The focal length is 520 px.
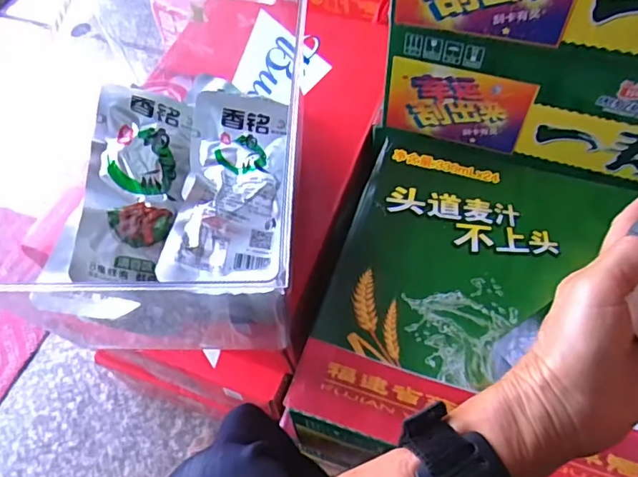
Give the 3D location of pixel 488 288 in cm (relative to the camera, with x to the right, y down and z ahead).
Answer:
(13.4, 4.0, 41.0)

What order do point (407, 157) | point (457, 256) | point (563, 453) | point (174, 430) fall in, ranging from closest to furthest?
point (563, 453), point (457, 256), point (407, 157), point (174, 430)

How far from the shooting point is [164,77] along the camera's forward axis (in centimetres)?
58.0

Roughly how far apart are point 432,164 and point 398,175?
33 mm

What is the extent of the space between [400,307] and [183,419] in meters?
0.44

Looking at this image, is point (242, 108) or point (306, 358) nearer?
point (306, 358)

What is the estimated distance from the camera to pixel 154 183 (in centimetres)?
38.3

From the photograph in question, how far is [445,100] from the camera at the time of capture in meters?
0.45

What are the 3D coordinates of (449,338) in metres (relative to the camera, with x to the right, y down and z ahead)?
(0.098, 0.075, 0.390)

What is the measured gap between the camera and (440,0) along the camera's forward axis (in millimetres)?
367

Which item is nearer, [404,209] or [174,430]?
[404,209]

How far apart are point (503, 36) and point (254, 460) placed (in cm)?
32.6

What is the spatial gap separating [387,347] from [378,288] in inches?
1.92

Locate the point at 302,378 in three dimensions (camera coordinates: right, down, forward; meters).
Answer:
(-0.012, 0.103, 0.380)

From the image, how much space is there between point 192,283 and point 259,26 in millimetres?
398

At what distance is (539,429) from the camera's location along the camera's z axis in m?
0.23

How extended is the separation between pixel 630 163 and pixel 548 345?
26.3 centimetres

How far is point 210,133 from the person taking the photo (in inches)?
16.28

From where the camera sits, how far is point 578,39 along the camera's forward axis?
35.3 cm

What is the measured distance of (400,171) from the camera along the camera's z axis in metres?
0.47

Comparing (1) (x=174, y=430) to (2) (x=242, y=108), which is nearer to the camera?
(2) (x=242, y=108)

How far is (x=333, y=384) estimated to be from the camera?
37.6 cm

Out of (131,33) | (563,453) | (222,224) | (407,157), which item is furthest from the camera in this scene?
(131,33)
